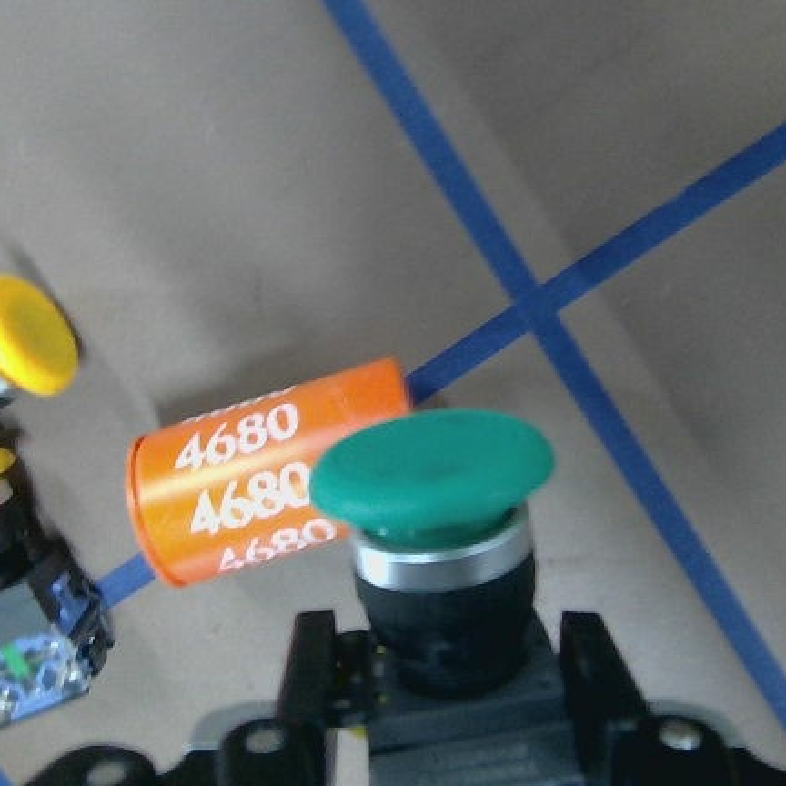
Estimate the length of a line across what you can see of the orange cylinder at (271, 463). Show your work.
Physical size ~ 4.4 cm
Edges: (252, 401), (299, 550)
Size in pixels = sqrt((299 - 252)**2 + (550 - 401)**2) = 156 px
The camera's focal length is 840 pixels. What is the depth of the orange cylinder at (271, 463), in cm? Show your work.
Distance from the camera = focal length * physical size / size in pixels = 840 * 4.4 / 156 = 23.7 cm
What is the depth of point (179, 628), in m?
0.279
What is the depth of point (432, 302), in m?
0.261
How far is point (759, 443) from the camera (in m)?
0.267
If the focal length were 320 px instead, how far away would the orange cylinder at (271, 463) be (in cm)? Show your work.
Distance from the camera = focal length * physical size / size in pixels = 320 * 4.4 / 156 = 9.0 cm
